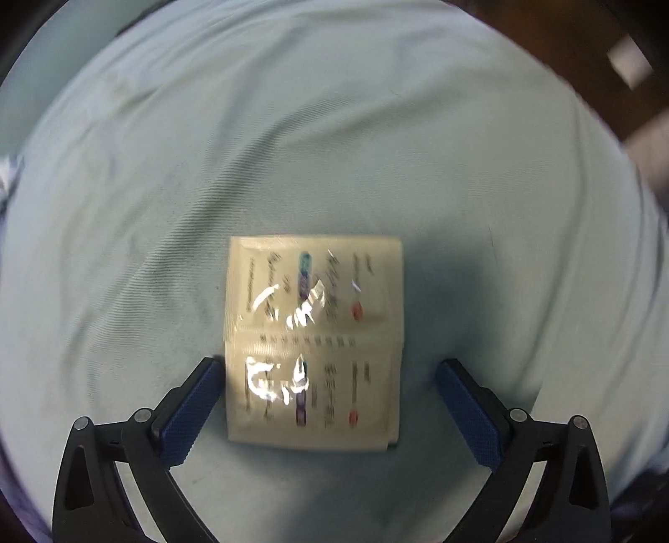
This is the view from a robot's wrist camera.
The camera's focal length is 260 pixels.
Q: From where this photo was taken, how far away is the spot at pixel (341, 426)? Roughly is fine.
A: about 9 centimetres
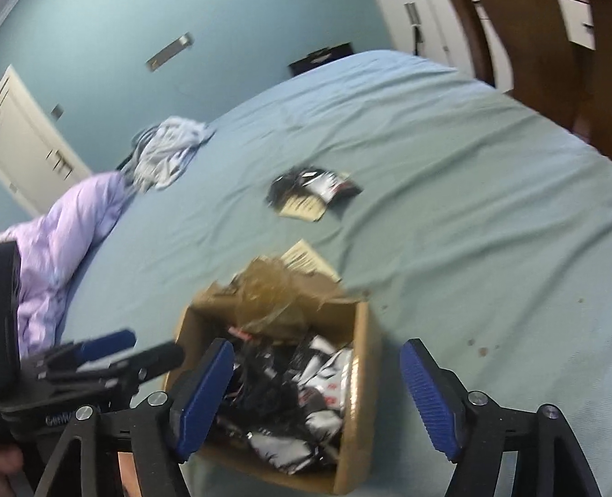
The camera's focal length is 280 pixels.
Q: From where this photo was taken, how far away is the spot at pixel (478, 107)? Roughly is fine.
A: about 38 centimetres
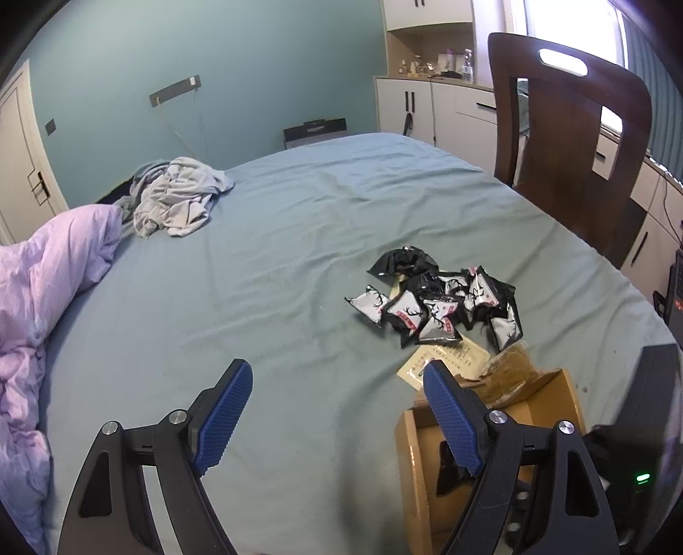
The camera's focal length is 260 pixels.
Q: From where this photo was taken, how far away is the spot at pixel (357, 187)? Roughly is fine.
A: about 58 centimetres
